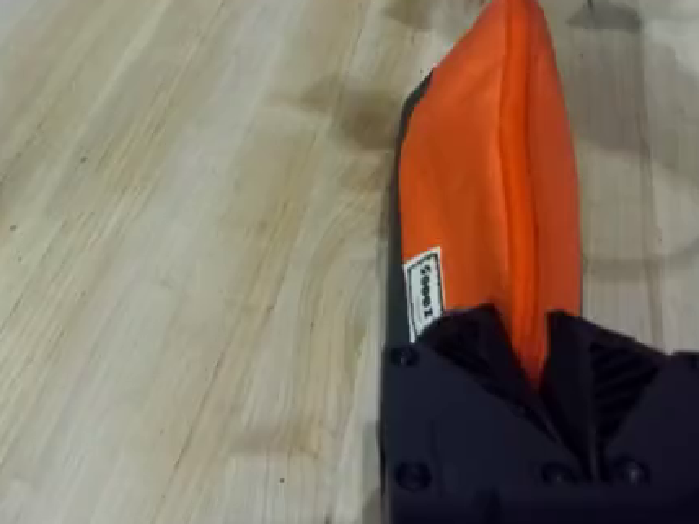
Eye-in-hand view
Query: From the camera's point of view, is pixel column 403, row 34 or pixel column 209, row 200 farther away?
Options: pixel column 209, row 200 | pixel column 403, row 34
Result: pixel column 403, row 34
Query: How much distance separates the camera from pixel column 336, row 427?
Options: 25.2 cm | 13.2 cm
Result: 25.2 cm
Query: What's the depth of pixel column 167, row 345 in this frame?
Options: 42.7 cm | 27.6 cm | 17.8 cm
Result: 27.6 cm
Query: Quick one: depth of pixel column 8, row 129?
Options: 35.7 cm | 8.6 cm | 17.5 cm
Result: 35.7 cm
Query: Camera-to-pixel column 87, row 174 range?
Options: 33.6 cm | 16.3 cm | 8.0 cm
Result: 33.6 cm
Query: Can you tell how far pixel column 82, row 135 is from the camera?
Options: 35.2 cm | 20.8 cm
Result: 35.2 cm
